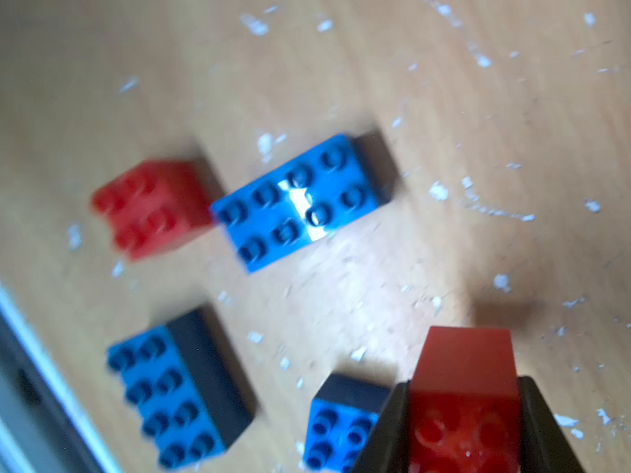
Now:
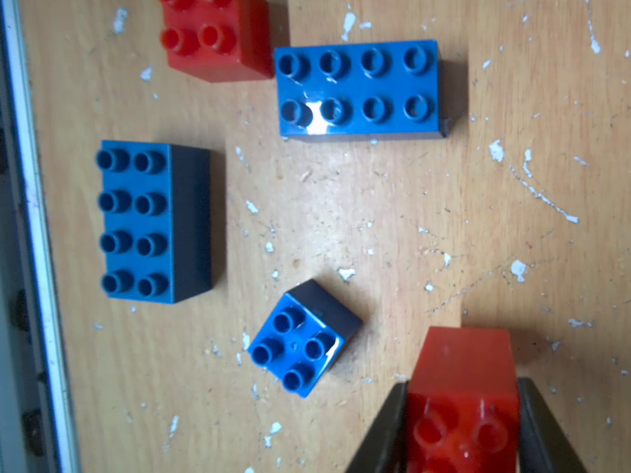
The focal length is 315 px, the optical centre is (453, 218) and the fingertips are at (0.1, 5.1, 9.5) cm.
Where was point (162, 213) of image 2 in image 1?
[182, 384]
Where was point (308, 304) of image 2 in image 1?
[337, 398]
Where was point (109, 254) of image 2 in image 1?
[155, 437]
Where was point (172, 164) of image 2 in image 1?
[173, 339]
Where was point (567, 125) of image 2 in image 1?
[489, 141]
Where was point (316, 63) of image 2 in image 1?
[251, 201]
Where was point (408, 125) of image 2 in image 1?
[350, 215]
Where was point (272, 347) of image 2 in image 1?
[322, 450]
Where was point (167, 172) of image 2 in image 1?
[170, 348]
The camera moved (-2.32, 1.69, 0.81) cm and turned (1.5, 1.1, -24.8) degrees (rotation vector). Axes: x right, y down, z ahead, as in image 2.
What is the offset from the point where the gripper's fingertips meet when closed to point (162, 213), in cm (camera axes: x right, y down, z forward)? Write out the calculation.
Same point in image 1: (182, 384)
Lens distortion: small, but non-square pixels can throw off triangulation
Depth ≈ 13.1 cm
Right of the camera = (x − centre x) × depth ÷ focal length = (162 − 453) × 13.1 ÷ 315 = -12.1 cm
Down from the camera = (y − centre y) × depth ÷ focal length = (213 − 218) × 13.1 ÷ 315 = -0.2 cm
From the fingertips = (right, down, depth) − fingertips = (-12.1, -0.2, 13.1) − (0.1, 5.1, 9.5) = (-12.2, -5.3, 3.6) cm
Between the fingers? no
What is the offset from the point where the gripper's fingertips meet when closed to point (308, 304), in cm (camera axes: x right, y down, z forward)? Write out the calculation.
Same point in image 1: (337, 398)
Lens distortion: small, but non-square pixels can throw off triangulation
Depth ≈ 13.1 cm
Right of the camera ≈ -6.1 cm
Down from the camera ≈ 3.3 cm
From the fingertips = (right, down, depth) − fingertips = (-6.1, 3.3, 13.1) − (0.1, 5.1, 9.5) = (-6.2, -1.8, 3.6) cm
Between the fingers? no
